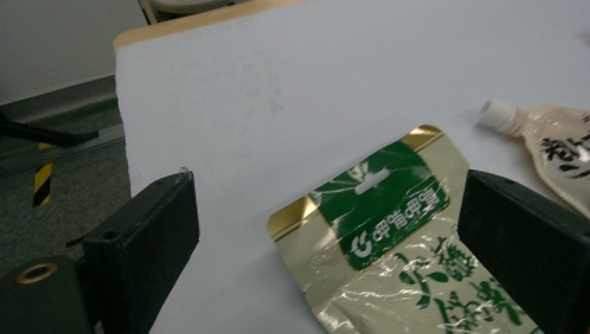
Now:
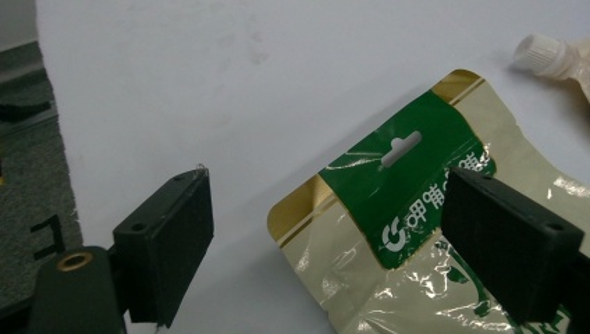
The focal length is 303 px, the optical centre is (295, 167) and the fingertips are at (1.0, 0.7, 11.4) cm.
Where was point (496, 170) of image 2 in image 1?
[449, 203]
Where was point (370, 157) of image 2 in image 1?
[348, 186]
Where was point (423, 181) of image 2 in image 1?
[388, 206]
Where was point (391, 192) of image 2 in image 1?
[362, 213]
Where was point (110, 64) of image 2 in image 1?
[165, 107]
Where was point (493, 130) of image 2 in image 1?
[449, 172]
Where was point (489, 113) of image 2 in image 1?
[447, 159]
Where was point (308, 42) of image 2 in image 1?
[316, 97]
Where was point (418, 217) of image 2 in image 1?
[382, 233]
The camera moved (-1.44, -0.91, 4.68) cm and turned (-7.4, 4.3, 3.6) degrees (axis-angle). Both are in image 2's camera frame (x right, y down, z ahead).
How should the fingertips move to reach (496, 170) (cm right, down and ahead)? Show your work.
Match in image 1: (449, 203)
Lens distortion: small
Without the rotation = (449, 203) rotated by (7.4, -4.3, -3.6) degrees = (421, 155)
Parallax in x = 421 - 496 = -75 px
Pixels from centre = 421 - 295 = 126 px
Depth = (focal length * move right - pixels from centre * move ahead) / parallax = (303 * (-1.44) - 126 * 4.68) / (-75) = (-436.32 - 589.68) / (-75) = -1026 / (-75) = 13.7 cm
Right of the camera = (x - centre x) * depth / focal length = (496 - 295) * 13.7 / 303 = 9.1 cm
Down from the camera = (y - centre y) * depth / focal length = (170 - 167) * 13.7 / 303 = 0.1 cm
From the fingertips = (right, down, depth) - fingertips = (9.1, 0.1, 13.7) - (1.0, 0.7, 11.4) = (8.1, -0.6, 2.3) cm
Would the fingertips close on that exact spot? no
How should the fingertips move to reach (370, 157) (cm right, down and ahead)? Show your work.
Match in image 1: (348, 186)
Lens distortion: small
Without the rotation = (348, 186) rotated by (7.4, -4.3, -3.6) degrees = (325, 144)
Parallax in x = 325 - 370 = -45 px
Pixels from centre = 325 - 295 = 30 px
Depth = (focal length * move right - pixels from centre * move ahead) / parallax = (303 * (-1.44) - 30 * 4.68) / (-45) = (-436.32 - 140.4) / (-45) = -576.72 / (-45) = 12.8 cm
Right of the camera = (x - centre x) * depth / focal length = (370 - 295) * 12.8 / 303 = 3.2 cm
Down from the camera = (y - centre y) * depth / focal length = (157 - 167) * 12.8 / 303 = -0.4 cm
From the fingertips = (right, down, depth) - fingertips = (3.2, -0.4, 12.8) - (1.0, 0.7, 11.4) = (2.2, -1.1, 1.4) cm
Would the fingertips close on that exact spot? no
